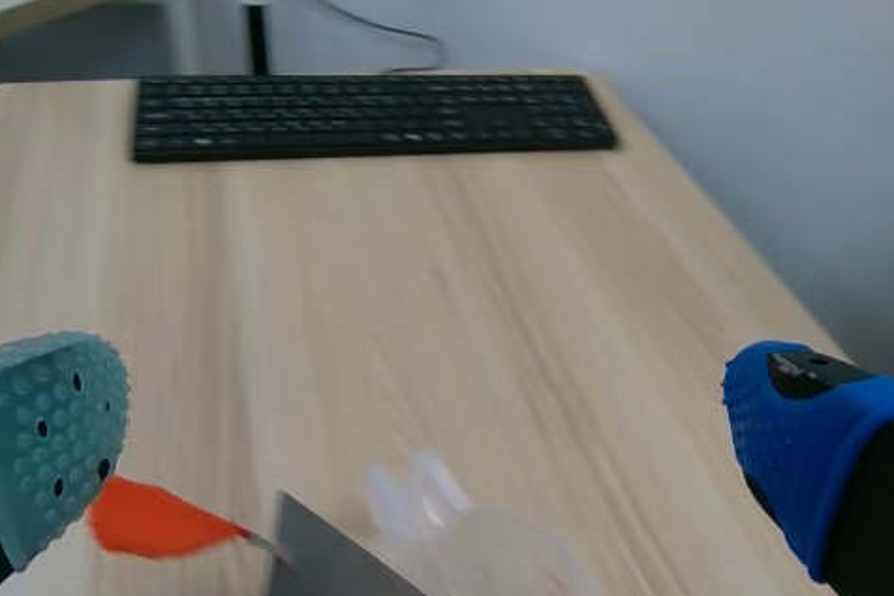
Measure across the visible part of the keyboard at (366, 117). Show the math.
True size ≈ 41.4 cm
Edge pixels: (134, 119), (605, 116)
Apparent size = √((605 - 134)² + (119 - 116)²) = 471 px
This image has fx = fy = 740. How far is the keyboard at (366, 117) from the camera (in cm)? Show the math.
Depth = focal length · true size / apparent size = 740 · 41.4 / 471 = 65.0 cm
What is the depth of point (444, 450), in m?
0.415
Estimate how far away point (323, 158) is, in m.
0.611
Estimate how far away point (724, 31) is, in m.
0.714
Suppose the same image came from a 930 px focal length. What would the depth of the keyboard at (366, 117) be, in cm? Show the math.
Depth = focal length · true size / apparent size = 930 · 41.4 / 471 = 81.7 cm
